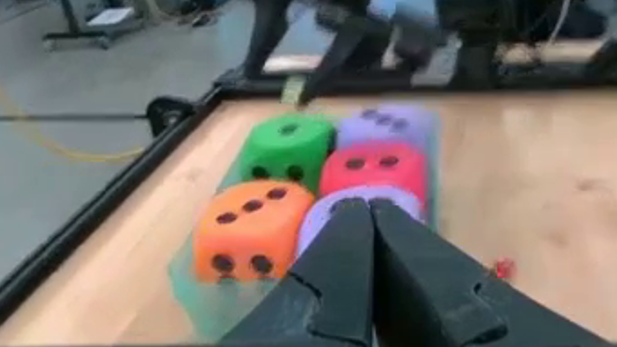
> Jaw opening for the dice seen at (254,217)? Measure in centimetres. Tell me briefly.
The true width of the dice seen at (254,217) is 7 cm.
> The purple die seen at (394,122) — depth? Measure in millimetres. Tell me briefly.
From the lens, the purple die seen at (394,122) is about 533 mm away.
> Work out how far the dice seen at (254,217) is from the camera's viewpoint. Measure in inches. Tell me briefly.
The distance between the lens and the dice seen at (254,217) is 16 in.
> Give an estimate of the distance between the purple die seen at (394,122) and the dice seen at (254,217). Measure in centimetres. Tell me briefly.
Straight-line distance, the purple die seen at (394,122) to the dice seen at (254,217): 17 cm.
